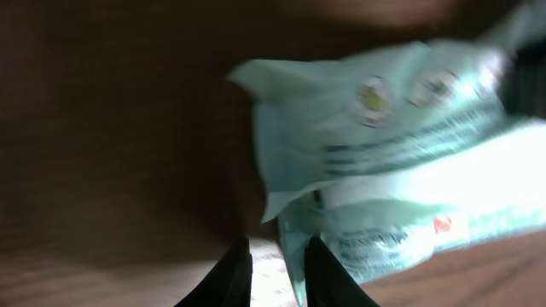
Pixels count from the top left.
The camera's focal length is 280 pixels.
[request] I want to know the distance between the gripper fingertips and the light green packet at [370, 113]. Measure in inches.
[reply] 2.2
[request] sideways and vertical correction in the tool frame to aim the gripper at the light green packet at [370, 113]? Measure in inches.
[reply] right by 1.1, up by 1.9
